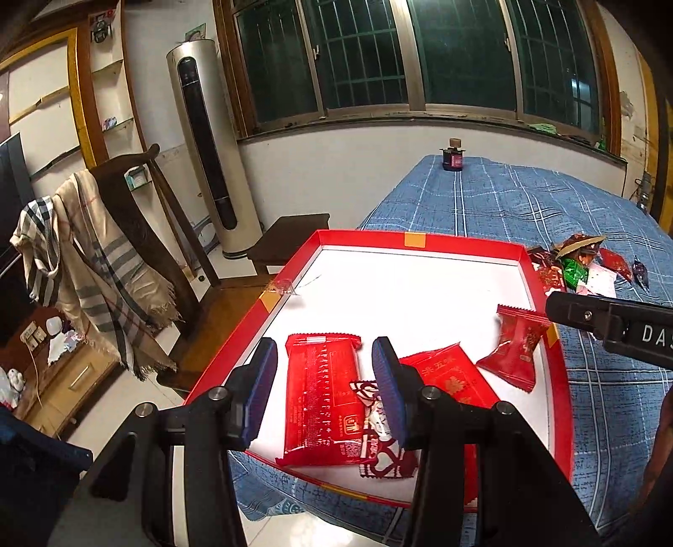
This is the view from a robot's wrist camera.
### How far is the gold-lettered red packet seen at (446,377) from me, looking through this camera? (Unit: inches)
5.9 inches

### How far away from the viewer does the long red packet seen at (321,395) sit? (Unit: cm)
15.3 centimeters

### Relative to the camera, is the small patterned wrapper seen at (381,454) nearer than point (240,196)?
yes

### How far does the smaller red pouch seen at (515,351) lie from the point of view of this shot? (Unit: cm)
14.4 centimeters

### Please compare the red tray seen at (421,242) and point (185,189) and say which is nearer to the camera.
the red tray seen at (421,242)

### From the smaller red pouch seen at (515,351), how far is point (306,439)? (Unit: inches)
6.1 inches

